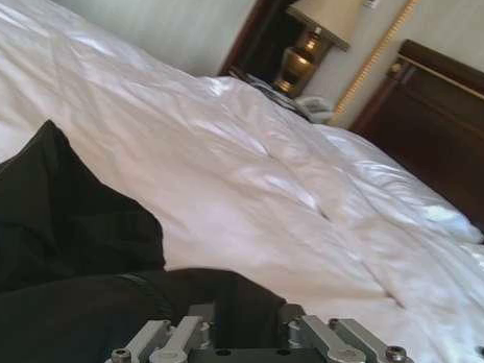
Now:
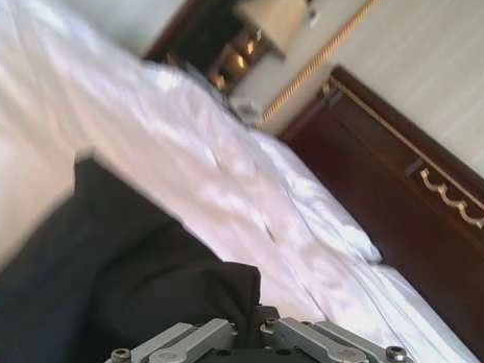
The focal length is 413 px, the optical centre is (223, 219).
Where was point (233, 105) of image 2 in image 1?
[299, 105]
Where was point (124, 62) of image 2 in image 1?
[170, 74]
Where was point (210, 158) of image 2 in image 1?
[258, 149]
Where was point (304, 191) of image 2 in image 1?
[376, 174]
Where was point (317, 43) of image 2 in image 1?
[381, 24]
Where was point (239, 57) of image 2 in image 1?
[300, 58]
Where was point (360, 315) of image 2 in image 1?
[428, 285]
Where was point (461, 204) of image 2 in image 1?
out of view
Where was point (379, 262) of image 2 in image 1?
[479, 243]
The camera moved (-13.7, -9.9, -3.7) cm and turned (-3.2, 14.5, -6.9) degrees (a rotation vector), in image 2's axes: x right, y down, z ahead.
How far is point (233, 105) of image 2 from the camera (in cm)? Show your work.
Match in image 1: (299, 105)
Lens distortion: small
Without the rotation = (299, 105) rotated by (3.2, -14.5, 6.9) degrees = (209, 86)
Shift in x = 209 - 233 = -24 px
Pixels from centre = 209 - 223 = -14 px
Depth = (focal length * move right - pixels from centre * move ahead) / shift = (413 * (-13.7) - (-14) * (-3.7)) / (-24) = (-5658.1 - 51.8) / (-24) = -5709.9 / (-24) = 237.9 cm
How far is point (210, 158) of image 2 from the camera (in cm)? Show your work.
Match in image 1: (258, 149)
Lens distortion: small
Without the rotation = (258, 149) rotated by (3.2, -14.5, 6.9) degrees = (163, 123)
Shift in x = 163 - 210 = -47 px
Pixels from centre = 163 - 223 = -60 px
Depth = (focal length * move right - pixels from centre * move ahead) / shift = (413 * (-13.7) - (-60) * (-3.7)) / (-47) = (-5658.1 - 222) / (-47) = -5880.1 / (-47) = 125.1 cm
